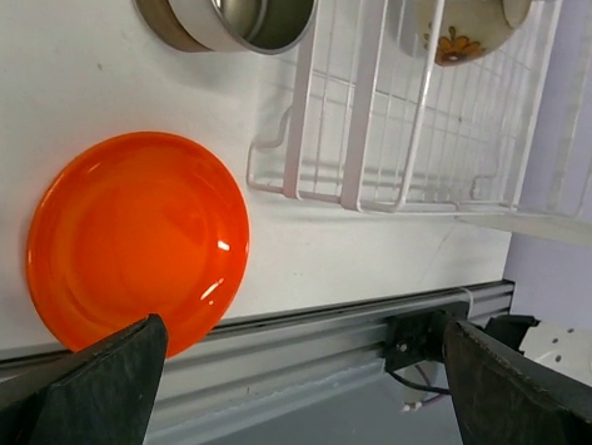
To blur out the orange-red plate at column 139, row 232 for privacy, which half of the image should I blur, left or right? left
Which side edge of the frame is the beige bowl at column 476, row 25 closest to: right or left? right
